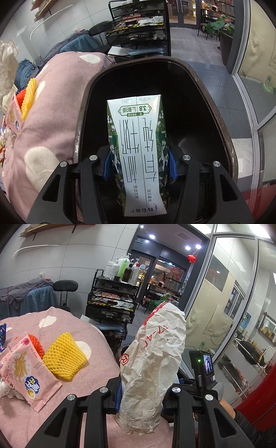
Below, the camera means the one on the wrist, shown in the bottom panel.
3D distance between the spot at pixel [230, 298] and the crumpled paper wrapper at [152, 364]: 260 centimetres
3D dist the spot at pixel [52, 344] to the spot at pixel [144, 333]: 21 centimetres
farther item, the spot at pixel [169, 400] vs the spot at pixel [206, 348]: The spot at pixel [206, 348]
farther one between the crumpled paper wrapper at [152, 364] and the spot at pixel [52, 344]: The spot at pixel [52, 344]
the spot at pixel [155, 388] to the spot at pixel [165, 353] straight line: 3 centimetres
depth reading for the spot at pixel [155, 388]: 8 centimetres
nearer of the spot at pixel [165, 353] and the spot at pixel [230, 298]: The spot at pixel [165, 353]
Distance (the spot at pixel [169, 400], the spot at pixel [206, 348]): 248 centimetres
